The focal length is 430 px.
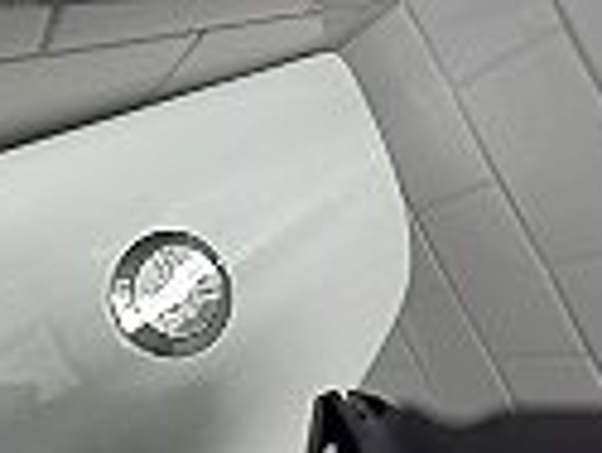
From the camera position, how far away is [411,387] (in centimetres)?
48.6

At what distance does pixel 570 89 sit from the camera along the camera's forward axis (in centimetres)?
30.9

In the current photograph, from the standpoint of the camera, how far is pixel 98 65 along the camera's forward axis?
19.3 centimetres

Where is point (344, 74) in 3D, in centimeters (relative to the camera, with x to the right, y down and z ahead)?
(3.5, -12.7, 36.9)

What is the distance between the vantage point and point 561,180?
33.0cm

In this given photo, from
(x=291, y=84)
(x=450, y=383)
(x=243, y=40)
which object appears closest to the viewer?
(x=243, y=40)

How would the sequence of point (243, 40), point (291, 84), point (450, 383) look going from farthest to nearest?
point (450, 383), point (291, 84), point (243, 40)

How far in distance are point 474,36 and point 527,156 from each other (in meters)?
0.10

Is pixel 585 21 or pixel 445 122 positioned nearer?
pixel 585 21

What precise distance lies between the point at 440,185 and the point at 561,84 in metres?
0.11

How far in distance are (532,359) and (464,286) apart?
0.08m

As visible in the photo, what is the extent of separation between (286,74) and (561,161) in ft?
0.68

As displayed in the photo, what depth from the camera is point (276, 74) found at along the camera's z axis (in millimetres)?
318

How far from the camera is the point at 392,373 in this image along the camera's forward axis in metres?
0.49

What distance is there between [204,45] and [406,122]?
8.04 inches

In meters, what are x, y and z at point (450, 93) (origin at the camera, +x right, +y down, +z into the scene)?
(0.116, -0.104, 0.355)

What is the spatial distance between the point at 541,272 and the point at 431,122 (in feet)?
0.49

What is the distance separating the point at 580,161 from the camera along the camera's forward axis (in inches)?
12.59

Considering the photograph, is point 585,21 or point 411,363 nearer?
point 585,21

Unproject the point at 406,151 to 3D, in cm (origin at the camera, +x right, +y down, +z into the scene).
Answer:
(9.2, -6.5, 39.1)

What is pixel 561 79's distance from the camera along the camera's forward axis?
310mm

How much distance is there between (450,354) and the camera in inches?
17.28

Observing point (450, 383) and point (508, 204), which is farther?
point (450, 383)
